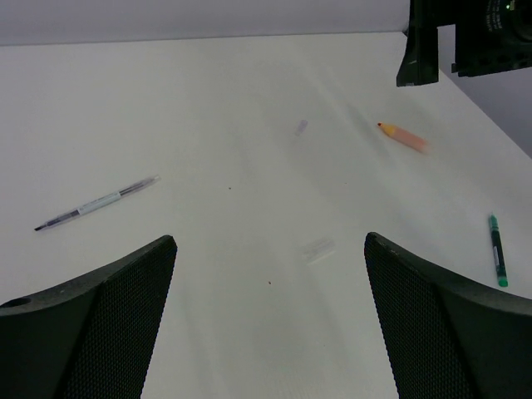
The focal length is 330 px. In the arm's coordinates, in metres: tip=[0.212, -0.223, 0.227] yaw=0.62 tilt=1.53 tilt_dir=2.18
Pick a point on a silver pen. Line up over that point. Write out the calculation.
Silver pen: at (113, 197)
Spot straight below the gripper: (225, 350)
Error right in the image ≈ -0.149 m
Error up in the image ≈ 0.163 m
Image right, in the arm's axes = (cos(yaw), sin(yaw)) = (cos(0.62), sin(0.62)) = (0.814, 0.581)
Image up, in the arm's axes = (-sin(yaw), cos(yaw)) = (-0.581, 0.814)
Move = error right × image right + error up × image up = -0.149 × (0.814, 0.581) + 0.163 × (-0.581, 0.814) = (-0.216, 0.046) m
Target = tip + move = (0.212, -0.223) + (-0.216, 0.046) = (-0.004, -0.177) m
Distance to move = √((-0.216)² + 0.046²) = 0.221 m
Lined up to begin with (within 0.02 m)? 0.221 ≥ 0.02, so no
